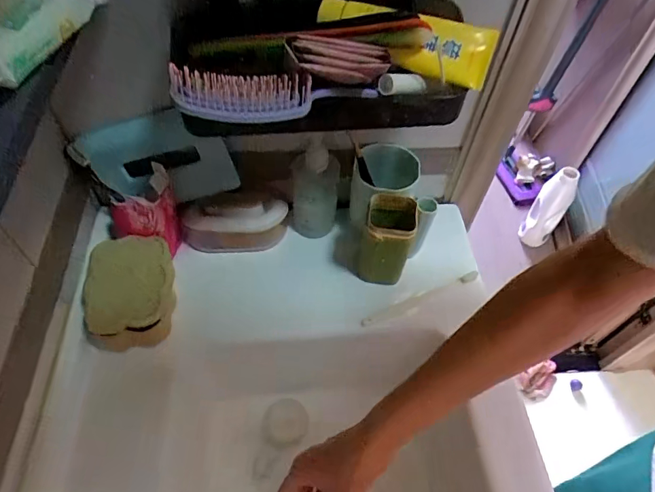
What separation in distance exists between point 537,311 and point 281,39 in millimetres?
307

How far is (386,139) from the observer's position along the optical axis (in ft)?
1.79

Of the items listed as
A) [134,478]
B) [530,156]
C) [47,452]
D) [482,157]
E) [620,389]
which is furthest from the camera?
[530,156]

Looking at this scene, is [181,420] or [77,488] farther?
[181,420]

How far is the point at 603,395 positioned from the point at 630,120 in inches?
28.71

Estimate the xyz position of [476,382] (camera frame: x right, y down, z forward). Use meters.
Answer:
(0.133, 0.121, 0.402)

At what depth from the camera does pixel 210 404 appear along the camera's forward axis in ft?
1.79

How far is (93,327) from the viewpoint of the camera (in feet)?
1.52

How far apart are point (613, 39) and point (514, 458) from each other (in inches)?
46.66

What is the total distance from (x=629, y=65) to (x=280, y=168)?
3.361 feet

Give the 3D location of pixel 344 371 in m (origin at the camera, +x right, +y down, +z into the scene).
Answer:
(0.022, 0.165, 0.594)

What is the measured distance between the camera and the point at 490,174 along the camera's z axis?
2.082ft

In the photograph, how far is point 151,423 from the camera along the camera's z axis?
0.51 meters

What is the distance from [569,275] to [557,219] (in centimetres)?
117.5

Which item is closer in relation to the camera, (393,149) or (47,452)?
(47,452)

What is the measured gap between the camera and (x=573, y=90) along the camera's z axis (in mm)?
1419

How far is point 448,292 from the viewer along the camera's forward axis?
569 millimetres

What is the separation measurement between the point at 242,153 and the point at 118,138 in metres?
0.14

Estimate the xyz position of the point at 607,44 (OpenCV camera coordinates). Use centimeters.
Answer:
(78.6, -56.5, 126.9)

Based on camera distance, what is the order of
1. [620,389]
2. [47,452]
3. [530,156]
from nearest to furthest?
[47,452] < [620,389] < [530,156]

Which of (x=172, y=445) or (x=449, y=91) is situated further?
(x=172, y=445)

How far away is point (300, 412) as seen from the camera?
594mm

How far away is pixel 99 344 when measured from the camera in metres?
0.49
